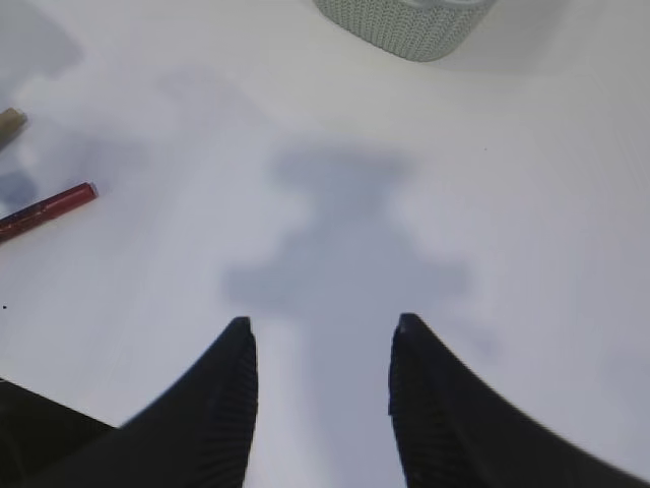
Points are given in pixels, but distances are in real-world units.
Measured point to point, the spot at pixel [236, 394] and the spot at pixel [555, 429] are 31.1 cm apart.
The vector from the spot at pixel [289, 264] to the spot at pixel [556, 385] has a length of 19.9 cm.
From where the picture was taken, the spot at pixel [316, 454] is about 32.0 cm away.
Of the spot at pixel [451, 261] and the spot at pixel [236, 394], the shallower in depth is the spot at pixel [236, 394].
The vector from the spot at pixel [327, 369] to the spot at pixel [451, 261] has a length of 11.6 cm.
